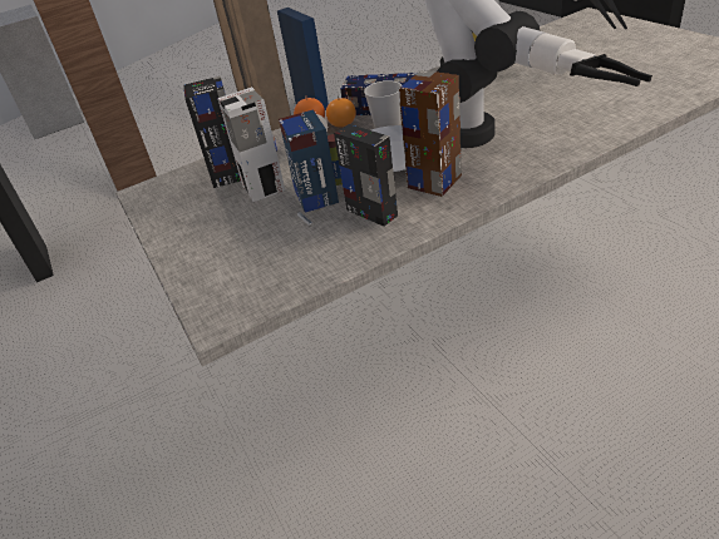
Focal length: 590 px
Determine whether the point at column 459, row 445 is positioned farther from the camera than the point at column 565, row 177. Format: JSON Answer: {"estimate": true}
So how far away from us is the cup @ column 384, row 105 in this picture, in mm? No need to be exact. Format: JSON Answer: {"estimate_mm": 1268}
Is it the point at column 577, row 404 or the point at column 443, row 122 that's farther from the camera? Format: JSON Answer: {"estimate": "point at column 577, row 404"}
In this picture, how far from the camera is the box @ column 212, row 129, in mm? No need to be exact. Format: JSON Answer: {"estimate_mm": 1140}
I need the depth offset of the point at column 346, row 320 relative to the point at column 436, row 24, please. Measure in mm. No need to be exact. Format: JSON Answer: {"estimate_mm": 821}
How far back from the lens is the point at column 277, row 172, in mm? No need to be exact. Format: JSON Answer: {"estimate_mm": 1146}
Q: distance between the box @ column 212, row 129 and the cup @ column 384, row 105, in mm? No need to be exact. Format: JSON Answer: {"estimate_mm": 374}
